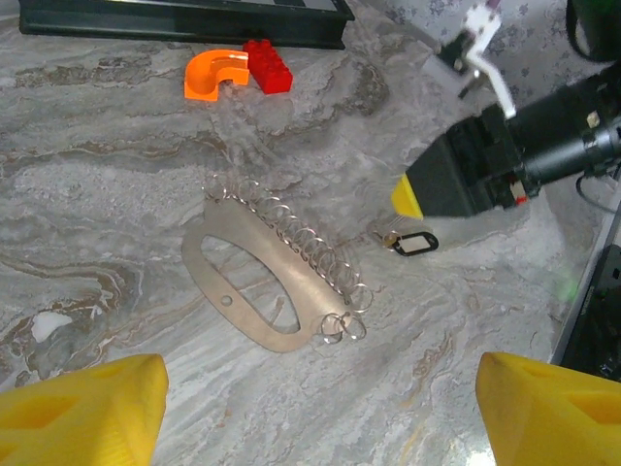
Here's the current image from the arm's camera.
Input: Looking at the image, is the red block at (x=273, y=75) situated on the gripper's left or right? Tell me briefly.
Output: It's left for the red block at (x=273, y=75).
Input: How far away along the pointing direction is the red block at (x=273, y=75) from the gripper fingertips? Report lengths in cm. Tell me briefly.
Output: 36.4 cm ahead.
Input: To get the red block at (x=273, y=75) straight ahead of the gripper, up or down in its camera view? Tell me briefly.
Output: Up in the wrist-cam view.
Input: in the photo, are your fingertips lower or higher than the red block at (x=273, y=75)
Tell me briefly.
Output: In the photo, the fingertips appear lower than the red block at (x=273, y=75).
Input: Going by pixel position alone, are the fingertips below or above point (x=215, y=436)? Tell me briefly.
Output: The fingertips appear above point (x=215, y=436) in the image.
